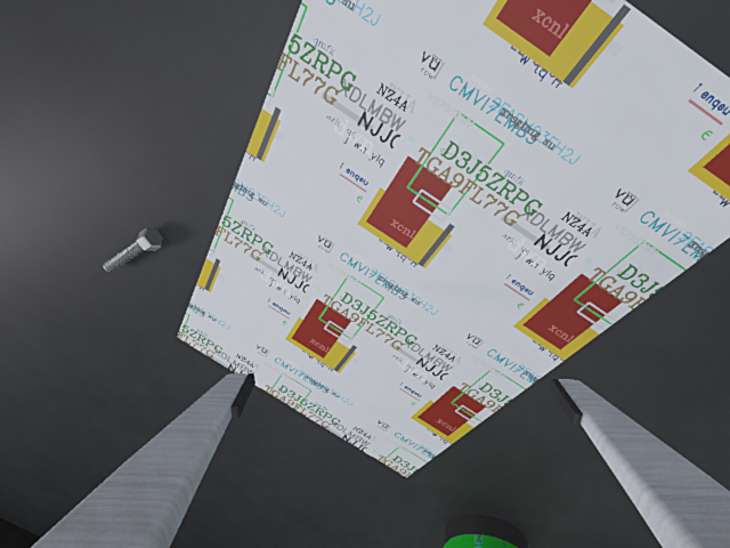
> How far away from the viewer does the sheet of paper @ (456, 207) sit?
About 19 cm.
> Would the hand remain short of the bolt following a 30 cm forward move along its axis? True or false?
False.
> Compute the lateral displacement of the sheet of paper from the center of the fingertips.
3 cm right.
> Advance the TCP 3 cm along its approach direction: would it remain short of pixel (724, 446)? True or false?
True.
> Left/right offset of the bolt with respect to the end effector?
15 cm left.
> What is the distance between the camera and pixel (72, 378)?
About 35 cm.
